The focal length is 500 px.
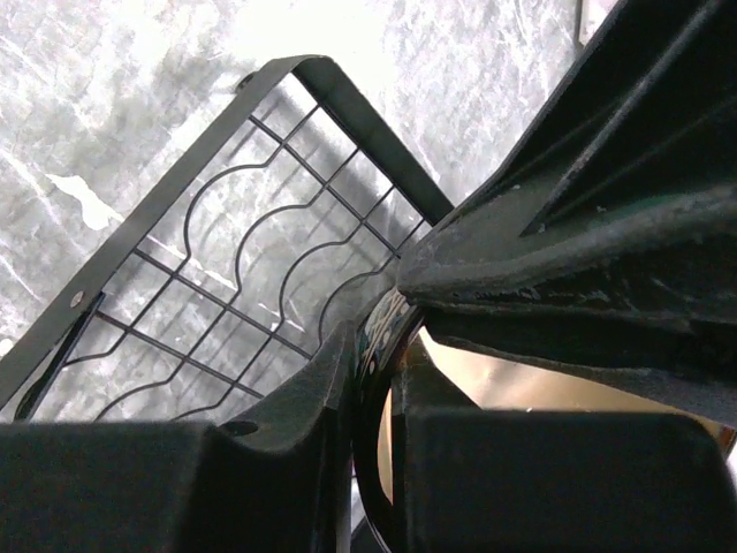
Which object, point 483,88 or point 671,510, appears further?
point 483,88

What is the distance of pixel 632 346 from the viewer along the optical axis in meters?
0.063

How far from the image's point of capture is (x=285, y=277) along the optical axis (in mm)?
330

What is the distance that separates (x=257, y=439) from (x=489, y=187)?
0.204 feet

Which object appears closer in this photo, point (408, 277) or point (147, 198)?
point (408, 277)

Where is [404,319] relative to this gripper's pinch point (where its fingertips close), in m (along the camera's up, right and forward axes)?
(0.009, 0.004, -0.042)

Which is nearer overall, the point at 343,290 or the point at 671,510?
the point at 671,510

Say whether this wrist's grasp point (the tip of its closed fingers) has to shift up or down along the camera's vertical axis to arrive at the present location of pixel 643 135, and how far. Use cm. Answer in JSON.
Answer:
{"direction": "up", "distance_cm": 3.6}

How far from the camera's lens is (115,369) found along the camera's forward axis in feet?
0.959

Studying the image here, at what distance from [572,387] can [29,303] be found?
259 millimetres

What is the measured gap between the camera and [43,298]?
26.3cm

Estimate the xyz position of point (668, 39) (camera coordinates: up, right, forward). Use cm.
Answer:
(3.7, 4.7, 7.4)

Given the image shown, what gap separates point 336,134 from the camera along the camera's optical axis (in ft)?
1.041

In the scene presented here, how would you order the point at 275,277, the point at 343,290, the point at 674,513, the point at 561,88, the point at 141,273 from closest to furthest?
the point at 674,513 → the point at 561,88 → the point at 141,273 → the point at 275,277 → the point at 343,290

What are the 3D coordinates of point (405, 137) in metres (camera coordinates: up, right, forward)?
(0.096, 0.026, 0.345)

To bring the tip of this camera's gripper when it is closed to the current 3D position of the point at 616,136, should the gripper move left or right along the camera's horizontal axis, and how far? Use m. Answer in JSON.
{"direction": "right", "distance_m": 0.028}

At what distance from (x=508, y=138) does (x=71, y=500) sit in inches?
16.01

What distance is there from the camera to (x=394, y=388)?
3.97 inches

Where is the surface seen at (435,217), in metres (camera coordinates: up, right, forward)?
(0.041, 0.047, 0.345)

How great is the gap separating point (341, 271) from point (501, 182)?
261mm

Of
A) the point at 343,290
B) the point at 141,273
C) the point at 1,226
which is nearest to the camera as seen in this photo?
the point at 1,226

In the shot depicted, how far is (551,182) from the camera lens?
0.082 meters

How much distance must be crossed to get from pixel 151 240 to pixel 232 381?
10.7 cm

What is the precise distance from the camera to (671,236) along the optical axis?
0.044 m

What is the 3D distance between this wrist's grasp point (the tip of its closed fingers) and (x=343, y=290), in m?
0.209

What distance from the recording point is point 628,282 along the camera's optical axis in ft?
0.172
